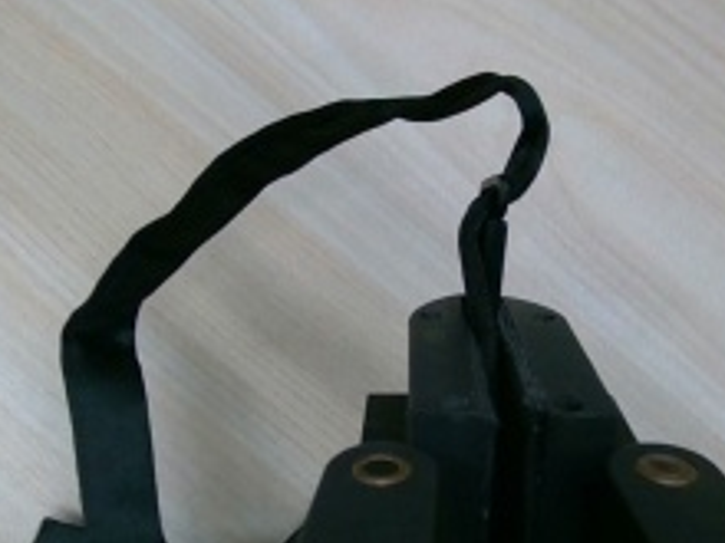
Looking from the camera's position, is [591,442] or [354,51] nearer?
[591,442]

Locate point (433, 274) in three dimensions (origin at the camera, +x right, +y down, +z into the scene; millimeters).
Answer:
(19, 1, 188)

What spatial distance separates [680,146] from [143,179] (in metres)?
0.148

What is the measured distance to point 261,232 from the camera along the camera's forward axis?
0.189m

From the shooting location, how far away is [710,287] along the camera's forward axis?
19.0 cm

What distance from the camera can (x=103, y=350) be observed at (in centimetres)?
18.0

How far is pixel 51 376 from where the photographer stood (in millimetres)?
179

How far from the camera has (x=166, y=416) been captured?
0.585ft

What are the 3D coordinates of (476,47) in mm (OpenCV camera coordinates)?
(32, -63, 204)

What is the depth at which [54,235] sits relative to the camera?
0.614 feet

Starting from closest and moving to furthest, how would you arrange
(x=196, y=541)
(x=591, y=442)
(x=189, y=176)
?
(x=591, y=442), (x=196, y=541), (x=189, y=176)

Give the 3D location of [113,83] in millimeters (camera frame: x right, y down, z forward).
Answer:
(-65, -49, 198)

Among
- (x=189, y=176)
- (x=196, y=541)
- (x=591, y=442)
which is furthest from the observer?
(x=189, y=176)

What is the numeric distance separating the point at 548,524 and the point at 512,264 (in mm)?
118

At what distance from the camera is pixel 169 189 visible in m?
0.191

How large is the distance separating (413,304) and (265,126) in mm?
62

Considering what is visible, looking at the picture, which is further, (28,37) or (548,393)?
(28,37)

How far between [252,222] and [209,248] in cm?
1.3

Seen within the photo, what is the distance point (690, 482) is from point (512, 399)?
0.023 meters

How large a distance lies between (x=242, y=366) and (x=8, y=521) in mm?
64

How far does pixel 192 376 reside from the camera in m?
0.181

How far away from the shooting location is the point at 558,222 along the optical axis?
19.3cm

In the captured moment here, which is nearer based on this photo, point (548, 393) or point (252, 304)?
point (548, 393)
